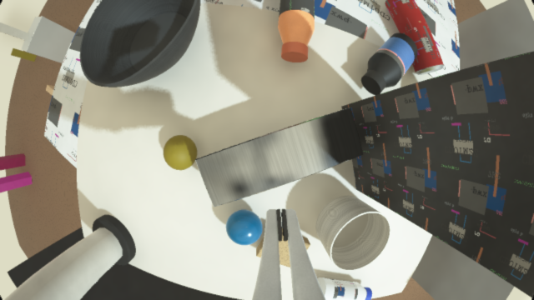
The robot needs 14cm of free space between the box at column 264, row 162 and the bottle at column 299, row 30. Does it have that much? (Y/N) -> N
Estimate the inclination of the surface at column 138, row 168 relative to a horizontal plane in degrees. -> 0
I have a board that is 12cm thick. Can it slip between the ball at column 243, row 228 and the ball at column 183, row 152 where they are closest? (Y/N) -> N
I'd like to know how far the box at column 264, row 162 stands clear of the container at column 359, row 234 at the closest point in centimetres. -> 6
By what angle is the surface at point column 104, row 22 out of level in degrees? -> 72
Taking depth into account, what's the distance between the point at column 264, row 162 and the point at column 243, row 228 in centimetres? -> 8
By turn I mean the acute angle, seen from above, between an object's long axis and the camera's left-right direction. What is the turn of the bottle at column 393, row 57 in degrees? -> 45
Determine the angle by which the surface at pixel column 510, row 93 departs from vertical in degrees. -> 0
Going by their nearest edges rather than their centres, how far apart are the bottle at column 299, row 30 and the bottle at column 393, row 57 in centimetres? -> 7
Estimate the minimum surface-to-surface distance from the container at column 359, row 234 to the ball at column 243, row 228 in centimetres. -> 7
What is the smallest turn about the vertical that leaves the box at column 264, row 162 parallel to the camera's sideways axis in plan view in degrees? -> 19
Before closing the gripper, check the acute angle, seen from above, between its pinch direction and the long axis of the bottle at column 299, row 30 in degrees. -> 85
